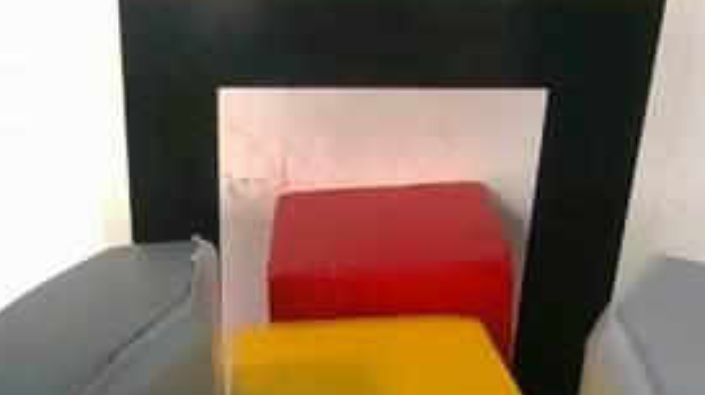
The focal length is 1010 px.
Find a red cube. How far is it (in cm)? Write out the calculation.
Location: (414, 251)
Edges: (271, 260), (513, 274)
Span in pixels = sqrt((513 - 271)^2 + (274 - 260)^2) = 242 px
Physical span: about 3.9 cm
Distance from the camera = focal length * physical span / span in pixels = 1010 * 3.9 / 242 = 16.3 cm
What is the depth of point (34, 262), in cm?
21.2
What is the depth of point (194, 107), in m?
0.19
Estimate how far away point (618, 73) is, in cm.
18.2
